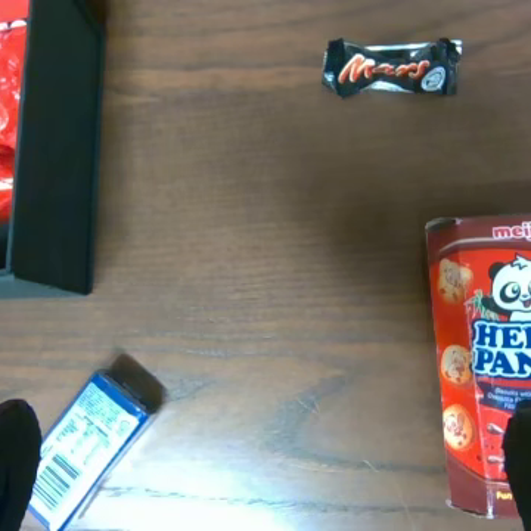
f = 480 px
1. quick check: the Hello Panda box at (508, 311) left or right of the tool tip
Right
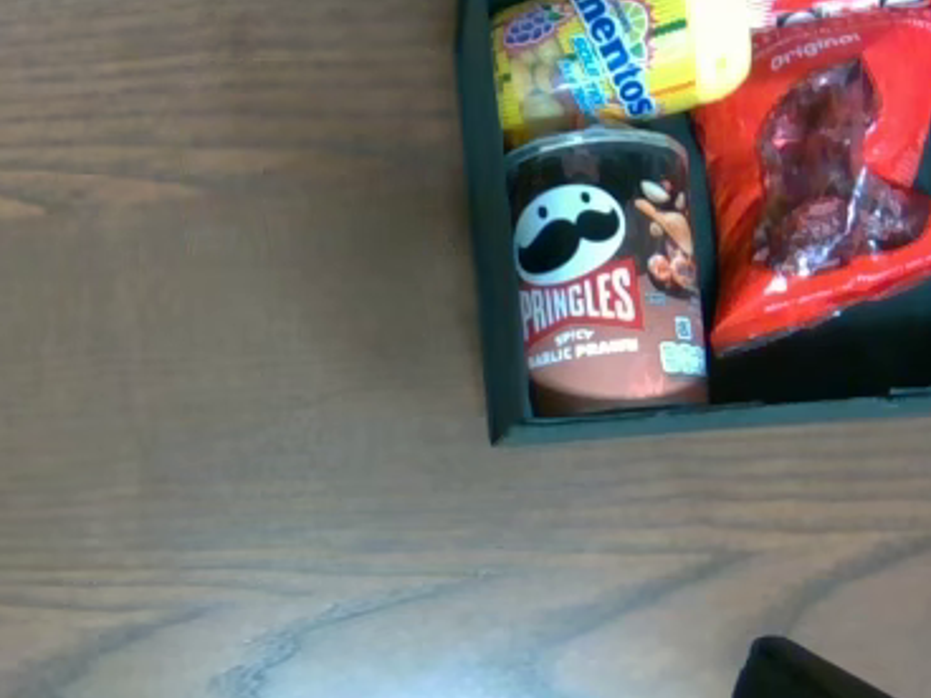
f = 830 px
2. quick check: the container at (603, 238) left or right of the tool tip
Right
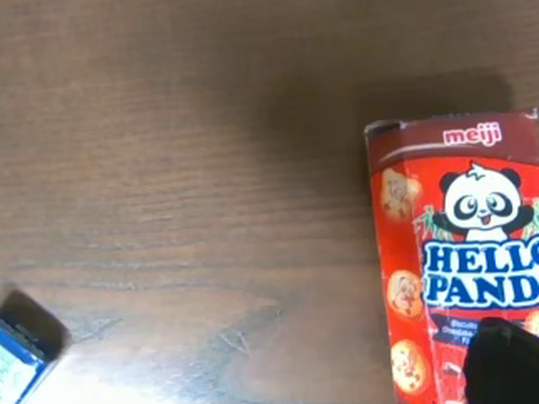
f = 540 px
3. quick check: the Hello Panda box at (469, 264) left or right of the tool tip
Right
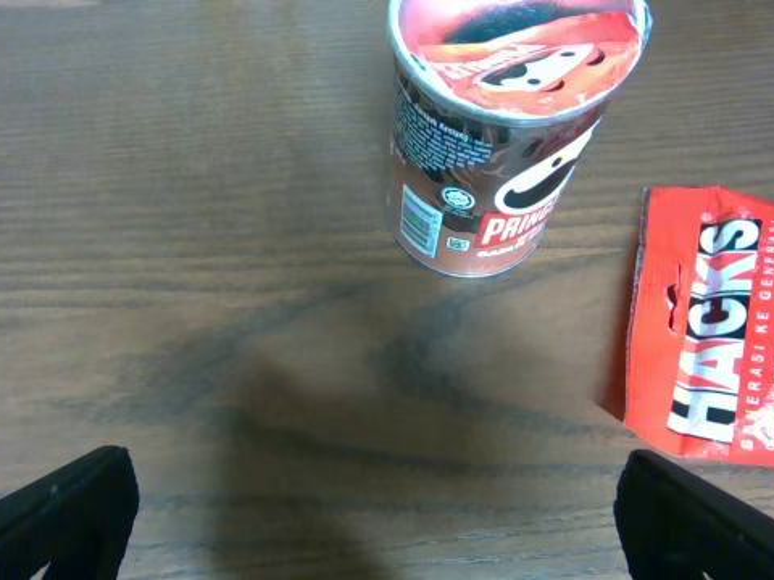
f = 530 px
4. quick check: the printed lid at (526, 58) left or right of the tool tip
Right
